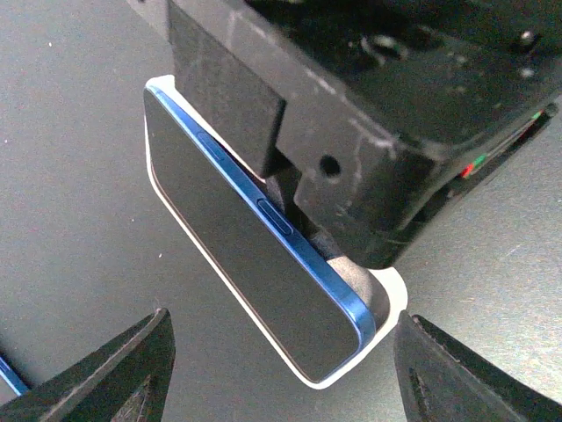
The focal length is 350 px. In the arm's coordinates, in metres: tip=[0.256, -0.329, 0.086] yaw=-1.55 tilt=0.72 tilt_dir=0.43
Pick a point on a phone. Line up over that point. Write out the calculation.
Phone: at (317, 323)
Spot straight below the gripper: (311, 322)
Error right in the picture ≈ 0.002 m
Error up in the picture ≈ 0.000 m
Picture right, in the arm's axes = (cos(yaw), sin(yaw)) = (cos(-1.55), sin(-1.55)) = (0.021, -1.000)
Picture up, in the arm's axes = (-sin(yaw), cos(yaw)) = (1.000, 0.021)
Move = error right × picture right + error up × picture up = 0.002 × (0.021, -1.000) + 0.000 × (1.000, 0.021) = (0.000, -0.002) m
New position = tip + move = (0.256, -0.329) + (0.000, -0.002) = (0.256, -0.331) m
Length of the move = √(0.000² + (-0.002)²) = 0.002 m
Already lined up (within 0.02 m)? 0.002 < 0.02, so yes
